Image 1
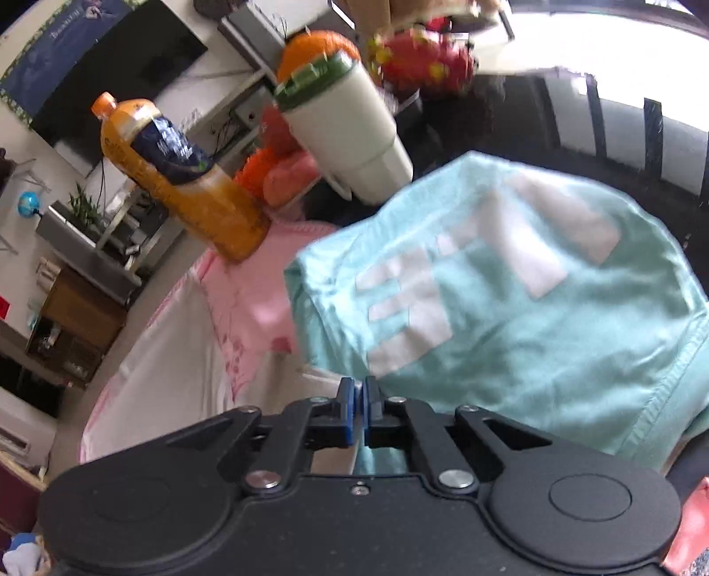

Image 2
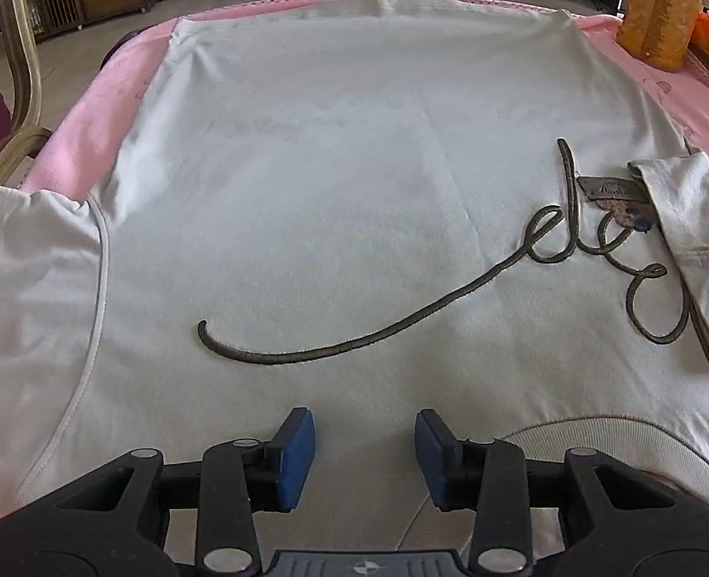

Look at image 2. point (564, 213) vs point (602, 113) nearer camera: point (564, 213)
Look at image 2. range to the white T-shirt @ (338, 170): 23.9 cm
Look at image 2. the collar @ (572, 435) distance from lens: 14.6 cm
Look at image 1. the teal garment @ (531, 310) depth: 13.1 cm
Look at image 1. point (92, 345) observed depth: 173.2 cm
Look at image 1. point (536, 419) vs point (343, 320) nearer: point (536, 419)
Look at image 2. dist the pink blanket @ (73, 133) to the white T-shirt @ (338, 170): 25.7 cm
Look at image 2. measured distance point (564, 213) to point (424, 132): 9.3 cm
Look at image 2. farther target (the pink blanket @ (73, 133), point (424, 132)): the pink blanket @ (73, 133)
